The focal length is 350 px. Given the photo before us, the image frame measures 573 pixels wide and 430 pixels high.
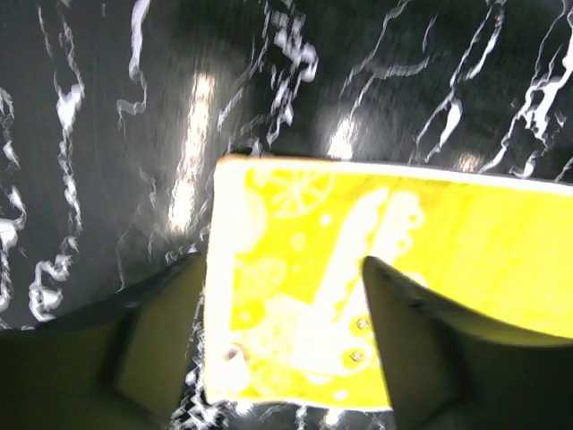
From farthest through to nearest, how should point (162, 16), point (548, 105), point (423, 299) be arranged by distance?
point (548, 105) → point (162, 16) → point (423, 299)

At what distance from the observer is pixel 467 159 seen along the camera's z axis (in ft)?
0.77

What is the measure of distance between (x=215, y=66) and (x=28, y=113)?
121 millimetres

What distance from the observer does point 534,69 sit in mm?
211

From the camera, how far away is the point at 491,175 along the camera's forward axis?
240mm

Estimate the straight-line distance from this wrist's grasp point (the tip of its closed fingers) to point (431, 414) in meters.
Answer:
0.08

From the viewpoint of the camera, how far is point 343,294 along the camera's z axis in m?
0.28

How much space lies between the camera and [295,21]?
0.20 m

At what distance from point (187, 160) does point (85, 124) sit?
66mm

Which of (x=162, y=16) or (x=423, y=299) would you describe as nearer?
(x=423, y=299)

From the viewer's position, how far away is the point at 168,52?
0.663ft

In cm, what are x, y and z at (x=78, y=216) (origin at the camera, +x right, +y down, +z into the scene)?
(-14.9, -0.1, 24.6)

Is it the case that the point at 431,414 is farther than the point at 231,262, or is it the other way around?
the point at 231,262

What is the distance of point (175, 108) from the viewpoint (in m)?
0.22

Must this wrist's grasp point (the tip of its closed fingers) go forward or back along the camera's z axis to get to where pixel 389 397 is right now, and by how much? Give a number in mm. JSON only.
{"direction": "back", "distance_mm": 39}

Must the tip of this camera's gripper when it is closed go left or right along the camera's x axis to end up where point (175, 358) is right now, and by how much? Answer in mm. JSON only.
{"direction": "left", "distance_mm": 34}

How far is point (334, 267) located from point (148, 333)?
0.19m

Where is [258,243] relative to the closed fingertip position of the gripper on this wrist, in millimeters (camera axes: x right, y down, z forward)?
(-20, -1, 107)

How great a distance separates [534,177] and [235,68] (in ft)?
0.71

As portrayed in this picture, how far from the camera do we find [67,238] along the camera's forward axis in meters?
0.25

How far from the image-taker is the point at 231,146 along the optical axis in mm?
227

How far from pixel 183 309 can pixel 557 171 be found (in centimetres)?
26.2

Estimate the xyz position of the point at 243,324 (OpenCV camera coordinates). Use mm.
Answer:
(-37, 89, 292)

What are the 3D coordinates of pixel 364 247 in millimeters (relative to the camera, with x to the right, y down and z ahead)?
(57, 22, 259)

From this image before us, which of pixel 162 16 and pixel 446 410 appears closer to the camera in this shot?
pixel 446 410

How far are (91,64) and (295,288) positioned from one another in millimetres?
204

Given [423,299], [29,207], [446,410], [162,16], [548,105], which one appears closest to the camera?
[446,410]
